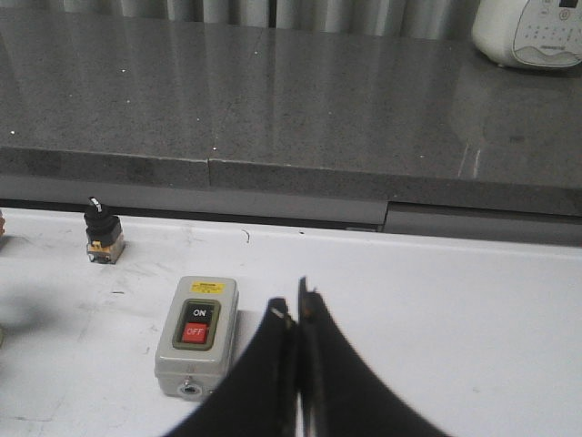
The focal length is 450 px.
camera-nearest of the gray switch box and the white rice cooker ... gray switch box
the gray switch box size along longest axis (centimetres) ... 10.7
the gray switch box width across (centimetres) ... 5.9
